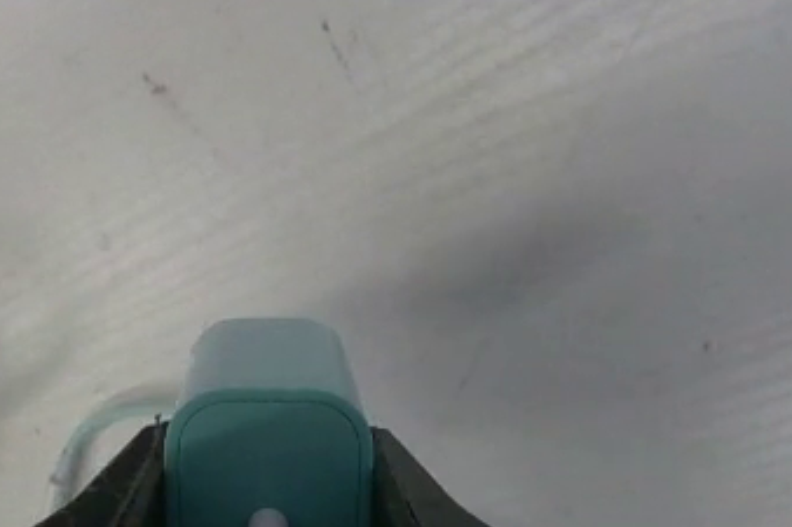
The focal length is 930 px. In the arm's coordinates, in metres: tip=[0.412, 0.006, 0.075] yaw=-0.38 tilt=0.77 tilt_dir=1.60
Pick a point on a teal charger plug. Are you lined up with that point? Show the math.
Teal charger plug: at (268, 432)
Where the gripper would land if lowered vertically: (270, 451)
Error right in the image ≈ 0.009 m
Error up in the image ≈ 0.011 m
Image right, in the arm's axes = (cos(yaw), sin(yaw)) = (cos(-0.38), sin(-0.38)) = (0.929, -0.371)
Image up, in the arm's axes = (-sin(yaw), cos(yaw)) = (0.371, 0.929)
Move = error right × image right + error up × image up = 0.009 × (0.929, -0.371) + 0.011 × (0.371, 0.929) = (0.012, 0.007) m
New position = tip + move = (0.412, 0.006) + (0.012, 0.007) = (0.424, 0.013) m
Distance to move = √(0.012² + 0.007²) = 0.014 m
Lined up (within 0.02 m)? 0.014 < 0.02, so yes
